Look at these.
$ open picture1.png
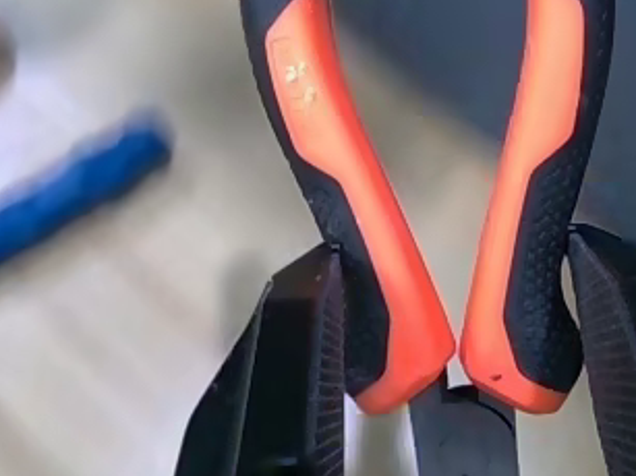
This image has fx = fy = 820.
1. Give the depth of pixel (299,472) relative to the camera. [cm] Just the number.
8.0
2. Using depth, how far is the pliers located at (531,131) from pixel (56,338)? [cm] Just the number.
19.4
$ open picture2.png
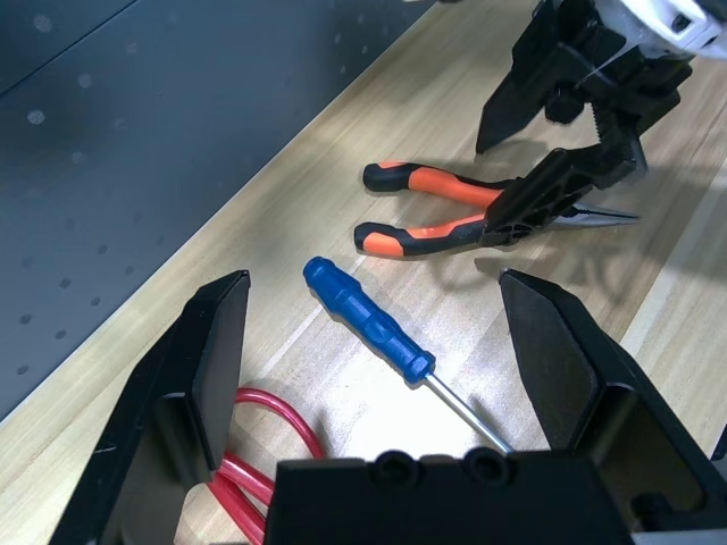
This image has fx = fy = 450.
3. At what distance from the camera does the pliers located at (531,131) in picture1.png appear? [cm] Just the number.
11.4
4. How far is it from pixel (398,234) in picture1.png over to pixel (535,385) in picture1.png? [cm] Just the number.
3.0
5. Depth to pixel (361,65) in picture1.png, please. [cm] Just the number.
31.3
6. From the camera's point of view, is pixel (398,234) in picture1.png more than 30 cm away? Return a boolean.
False
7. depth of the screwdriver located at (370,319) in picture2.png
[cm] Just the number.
22.9
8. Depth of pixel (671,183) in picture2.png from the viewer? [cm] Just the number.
26.3
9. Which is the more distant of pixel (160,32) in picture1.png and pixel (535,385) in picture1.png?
pixel (160,32) in picture1.png
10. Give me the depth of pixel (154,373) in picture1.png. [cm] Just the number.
26.2
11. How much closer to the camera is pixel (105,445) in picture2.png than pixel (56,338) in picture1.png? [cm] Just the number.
19.7
